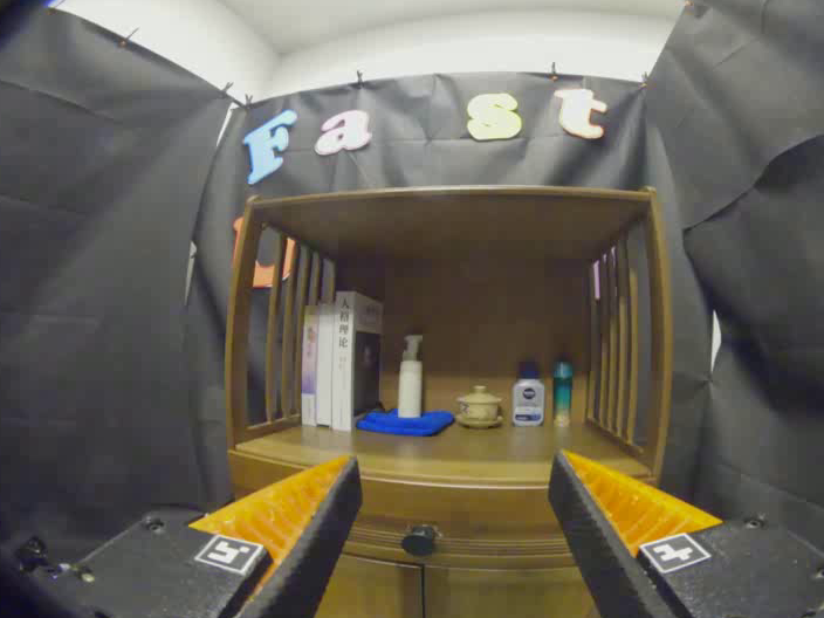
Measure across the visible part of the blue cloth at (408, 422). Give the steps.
Actual span ≈ 15.7 cm
Edges: (358, 421), (450, 424)
Apparent span = √((450 - 358)² + (424 - 421)²) = 92 px
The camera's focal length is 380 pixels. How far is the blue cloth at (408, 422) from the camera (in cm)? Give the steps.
Depth = focal length × actual span / apparent span = 380 × 15.7 / 92 = 64.8 cm
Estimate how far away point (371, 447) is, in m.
0.493
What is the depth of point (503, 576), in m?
0.334
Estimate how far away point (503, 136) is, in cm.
117.6
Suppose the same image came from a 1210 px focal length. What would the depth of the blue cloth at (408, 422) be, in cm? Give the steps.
Depth = focal length × actual span / apparent span = 1210 × 15.7 / 92 = 206.5 cm
